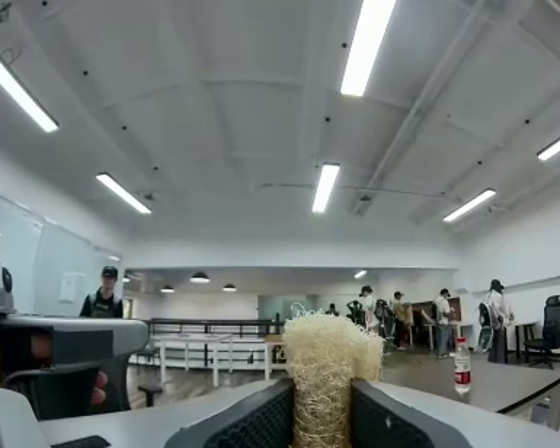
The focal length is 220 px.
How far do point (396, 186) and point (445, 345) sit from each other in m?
3.728

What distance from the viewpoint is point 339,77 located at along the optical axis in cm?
234.8

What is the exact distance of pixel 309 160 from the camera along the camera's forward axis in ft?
11.980

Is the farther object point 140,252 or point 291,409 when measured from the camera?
point 140,252

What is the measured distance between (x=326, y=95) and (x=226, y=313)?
497.4 centimetres

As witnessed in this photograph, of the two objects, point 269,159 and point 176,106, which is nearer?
point 176,106

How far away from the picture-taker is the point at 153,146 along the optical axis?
3494mm

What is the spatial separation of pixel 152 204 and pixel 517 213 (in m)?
7.490

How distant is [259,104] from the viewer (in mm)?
2838

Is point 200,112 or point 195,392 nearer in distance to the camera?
point 195,392

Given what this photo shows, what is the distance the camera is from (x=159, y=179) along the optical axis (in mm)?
4289

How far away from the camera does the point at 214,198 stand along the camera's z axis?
4.799 m

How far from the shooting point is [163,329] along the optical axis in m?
4.447

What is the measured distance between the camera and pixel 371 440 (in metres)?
0.058

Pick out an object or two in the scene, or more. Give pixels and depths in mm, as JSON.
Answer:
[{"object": "sponge", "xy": [322, 406], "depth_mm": 78}]

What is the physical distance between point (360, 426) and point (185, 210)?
17.265ft

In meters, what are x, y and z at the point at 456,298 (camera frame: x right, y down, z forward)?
(4.361, 1.699, 4.174)

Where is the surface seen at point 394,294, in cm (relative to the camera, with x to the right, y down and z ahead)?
(291.3, 172.7, 489.2)
